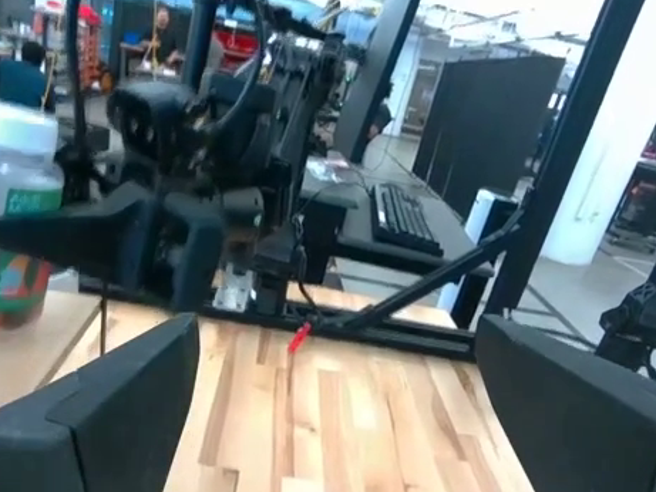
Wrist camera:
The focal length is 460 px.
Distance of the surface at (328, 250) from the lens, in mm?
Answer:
About 1009 millimeters.
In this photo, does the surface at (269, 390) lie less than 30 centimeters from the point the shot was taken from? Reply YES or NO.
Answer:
NO.
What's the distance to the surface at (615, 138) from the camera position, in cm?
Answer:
About 367.1 centimeters.
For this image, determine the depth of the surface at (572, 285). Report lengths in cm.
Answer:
About 358.2 centimeters.
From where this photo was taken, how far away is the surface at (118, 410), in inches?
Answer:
About 2.6 inches.
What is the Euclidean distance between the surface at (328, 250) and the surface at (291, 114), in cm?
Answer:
About 55.4 centimeters.
